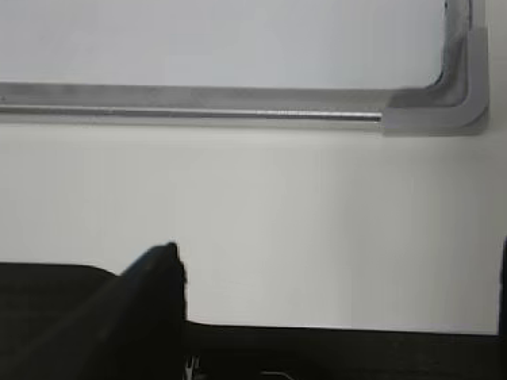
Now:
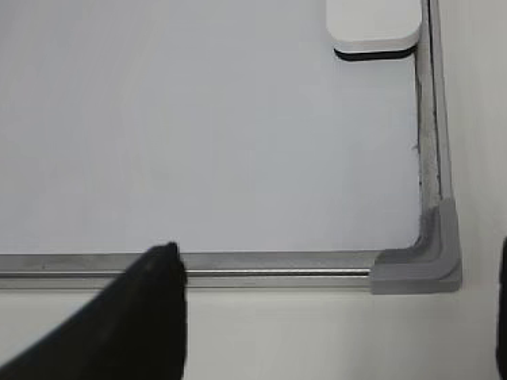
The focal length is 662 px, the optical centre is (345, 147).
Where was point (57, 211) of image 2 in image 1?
[12, 27]
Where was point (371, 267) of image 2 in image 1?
[383, 111]
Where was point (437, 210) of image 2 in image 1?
[464, 42]
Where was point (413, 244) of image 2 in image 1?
[433, 82]
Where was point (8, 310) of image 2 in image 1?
out of view
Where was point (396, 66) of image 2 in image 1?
out of view
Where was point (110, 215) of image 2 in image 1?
[75, 34]
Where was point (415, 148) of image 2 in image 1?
out of view
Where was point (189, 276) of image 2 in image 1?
[174, 114]
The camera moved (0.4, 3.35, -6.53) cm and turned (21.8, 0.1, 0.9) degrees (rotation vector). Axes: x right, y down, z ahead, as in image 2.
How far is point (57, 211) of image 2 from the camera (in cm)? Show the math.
Match in image 1: (12, 27)
Lens distortion: small
Corrected for the turn = (12, 27) rotated by (-21.8, -0.1, -0.9) degrees = (9, 287)
Shift in y = 287 - 211 = 76 px
Pixels from centre = 287 - 147 = 140 px
Depth = (focal length * move down - pixels from centre * move ahead) / shift = (662 * 3.35 - 140 * (-6.53)) / 76 = (2217.7 - (-914.2)) / 76 = 3131.9 / 76 = 41.2 cm
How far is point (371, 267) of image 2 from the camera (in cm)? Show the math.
Match in image 1: (383, 111)
Lens distortion: small
Corrected for the turn = (383, 111) rotated by (-21.8, -0.1, -0.9) degrees = (385, 370)
Shift in y = 370 - 267 = 103 px
Pixels from centre = 370 - 147 = 223 px
Depth = (focal length * move down - pixels from centre * move ahead) / shift = (662 * 3.35 - 223 * (-6.53)) / 103 = (2217.7 - (-1456.19)) / 103 = 3673.89 / 103 = 35.7 cm
